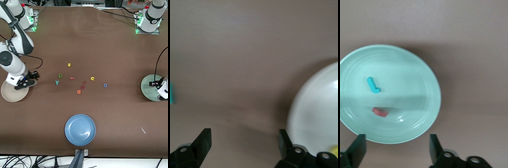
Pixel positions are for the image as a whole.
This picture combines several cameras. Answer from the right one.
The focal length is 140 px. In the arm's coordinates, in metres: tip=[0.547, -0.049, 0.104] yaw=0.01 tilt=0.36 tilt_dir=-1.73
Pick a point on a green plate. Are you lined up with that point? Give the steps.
Green plate: at (426, 86)
Where the gripper would land: (404, 96)
Error right in the image: about 0.041 m
Error up in the image: about 0.024 m
Image right, in the arm's axes = (cos(yaw), sin(yaw)) = (cos(0.01), sin(0.01)) = (1.000, 0.010)
Image up, in the arm's axes = (-sin(yaw), cos(yaw)) = (-0.010, 1.000)
Move = error right * image right + error up * image up = 0.041 * (1.000, 0.010) + 0.024 * (-0.010, 1.000) = (0.041, 0.024) m
Target = tip + move = (0.547, -0.049) + (0.041, 0.024) = (0.588, -0.025) m
Distance to move = sqrt(0.041^2 + 0.024^2) = 0.048 m
Lined up (within 0.02 m)? 0.048 >= 0.02, so no
